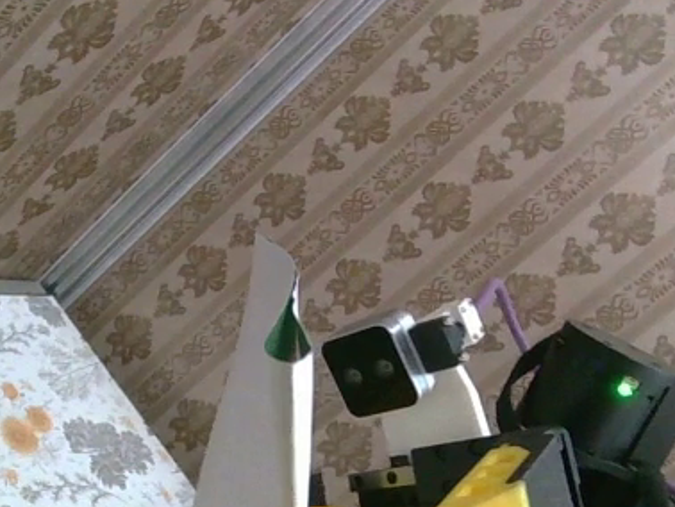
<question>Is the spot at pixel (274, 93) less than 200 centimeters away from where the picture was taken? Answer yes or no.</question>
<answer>yes</answer>
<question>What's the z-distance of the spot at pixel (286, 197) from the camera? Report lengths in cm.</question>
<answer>86.4 centimeters</answer>
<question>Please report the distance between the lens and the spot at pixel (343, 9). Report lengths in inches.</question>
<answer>33.2 inches</answer>
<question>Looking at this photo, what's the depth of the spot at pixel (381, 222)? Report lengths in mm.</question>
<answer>839 millimeters</answer>
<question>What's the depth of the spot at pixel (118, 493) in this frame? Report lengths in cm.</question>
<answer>66.8 centimeters</answer>
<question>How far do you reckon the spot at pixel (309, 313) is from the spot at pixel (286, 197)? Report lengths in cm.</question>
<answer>14.6 centimeters</answer>
